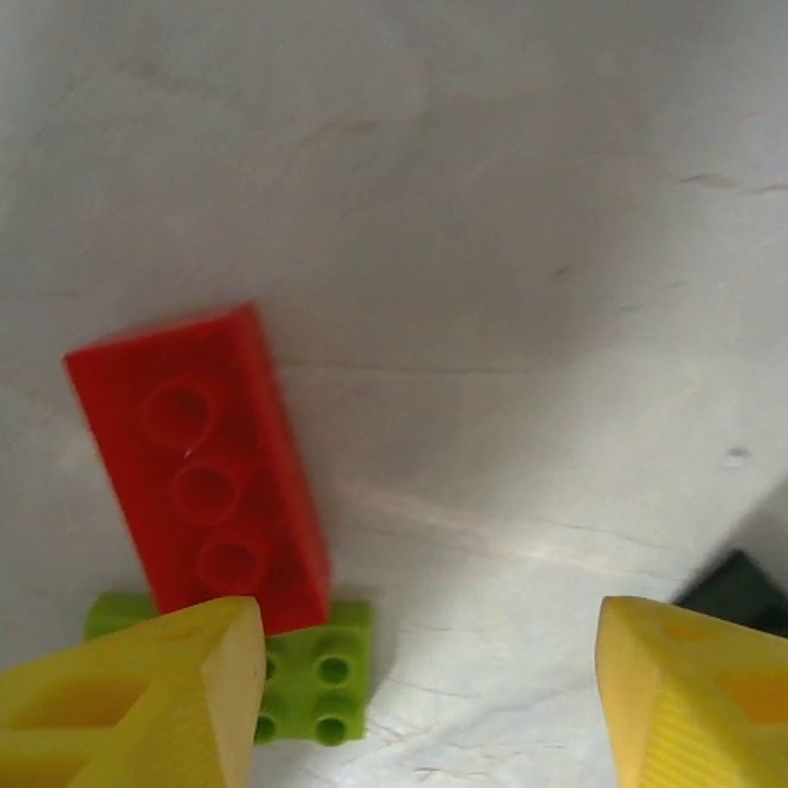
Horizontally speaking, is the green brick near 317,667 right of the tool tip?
no
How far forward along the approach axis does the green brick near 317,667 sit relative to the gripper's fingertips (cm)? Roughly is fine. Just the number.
4
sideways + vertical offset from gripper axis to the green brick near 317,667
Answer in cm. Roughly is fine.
2 to the left, then 5 down
